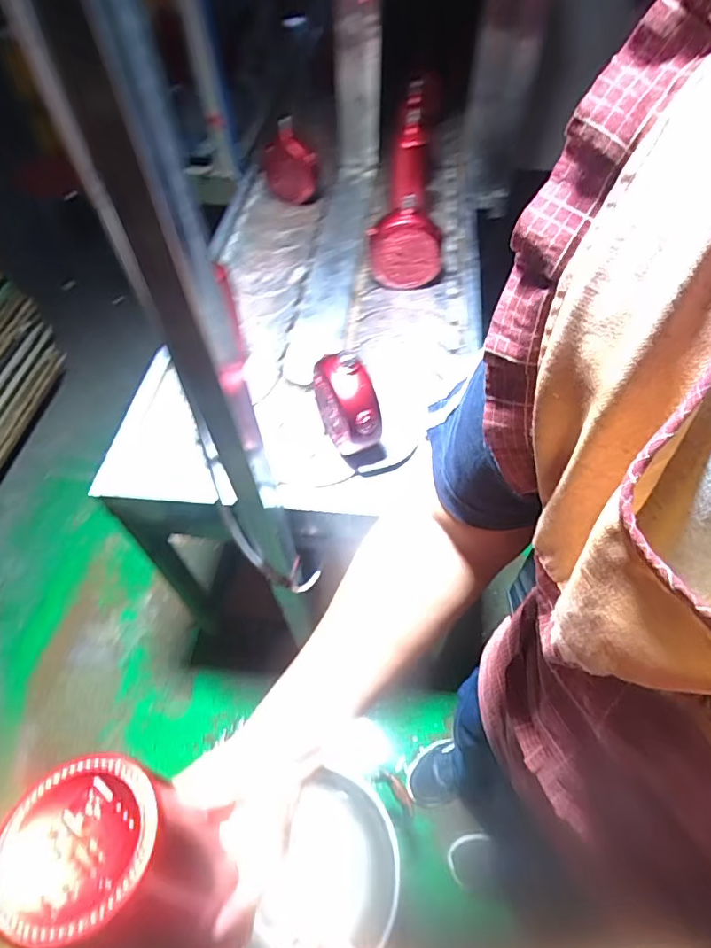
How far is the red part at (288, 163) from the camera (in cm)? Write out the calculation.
Opposite edges: (292, 132), (292, 205)
Physical span ≈ 16.7 cm
Apparent span = 205 − 132 = 73 px
Focal length ≈ 520 px
Distance from the camera = focal length × physical span ÷ apparent span = 520 × 16.7 ÷ 73 = 119.0 cm
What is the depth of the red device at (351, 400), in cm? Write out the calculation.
Opposite edges: (333, 353), (362, 456)
Physical span ≈ 14.9 cm
Apparent span = √((362 − 333)² + (456 − 353)²) = 107 px
Distance from the camera = focal length × physical span ÷ apparent span = 520 × 14.9 ÷ 107 = 72.4 cm
